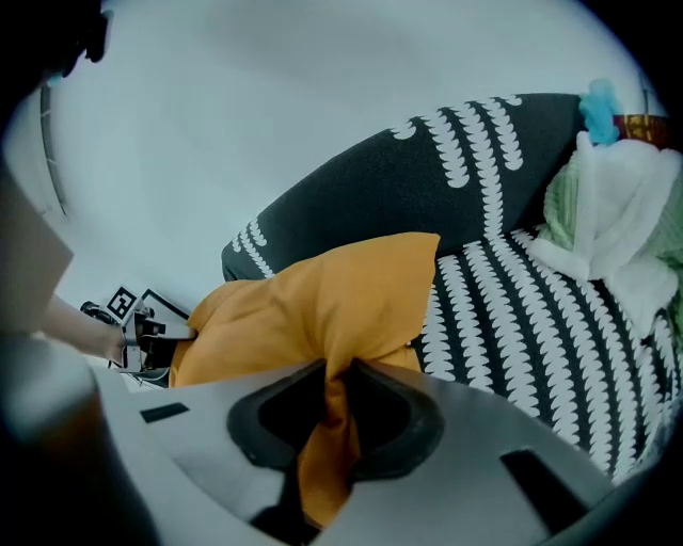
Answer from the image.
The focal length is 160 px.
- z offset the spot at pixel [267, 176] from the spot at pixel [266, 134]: 3 in
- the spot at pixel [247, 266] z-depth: 22 in
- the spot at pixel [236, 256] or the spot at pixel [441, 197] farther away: the spot at pixel [236, 256]
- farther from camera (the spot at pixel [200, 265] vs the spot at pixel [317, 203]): the spot at pixel [200, 265]
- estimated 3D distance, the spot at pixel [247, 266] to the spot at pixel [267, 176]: 13 in
